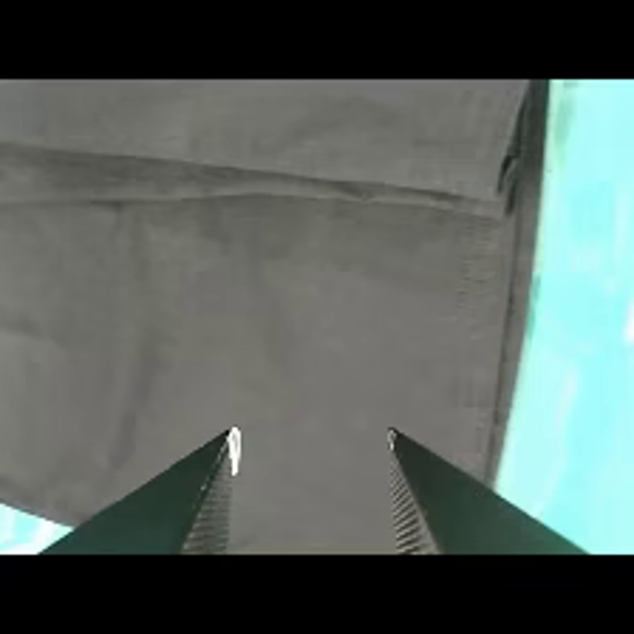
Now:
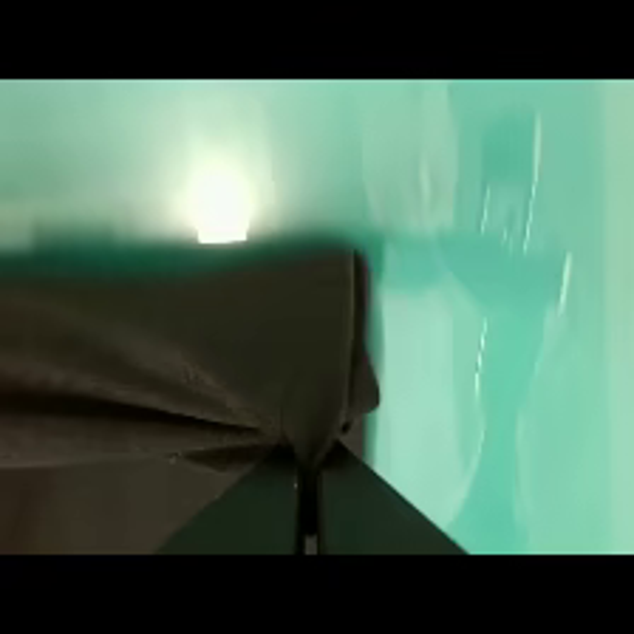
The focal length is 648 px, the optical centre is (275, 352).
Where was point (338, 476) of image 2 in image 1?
on the gripper
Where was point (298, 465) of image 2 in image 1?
on the gripper
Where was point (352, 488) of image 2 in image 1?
on the gripper
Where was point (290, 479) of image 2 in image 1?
on the gripper
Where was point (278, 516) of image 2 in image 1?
on the gripper
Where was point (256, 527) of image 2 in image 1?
on the gripper
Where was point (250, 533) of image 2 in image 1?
on the gripper
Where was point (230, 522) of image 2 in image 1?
on the gripper
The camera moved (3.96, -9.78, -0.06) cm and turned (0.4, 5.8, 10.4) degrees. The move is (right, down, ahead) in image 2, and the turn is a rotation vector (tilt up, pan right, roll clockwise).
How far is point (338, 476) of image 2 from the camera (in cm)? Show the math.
Same point in image 1: it moves with the camera, so can't triangulate
Depth by eye ≈ 13.8 cm
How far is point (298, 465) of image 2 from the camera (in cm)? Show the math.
Same point in image 1: it moves with the camera, so can't triangulate
Depth by eye ≈ 14.4 cm
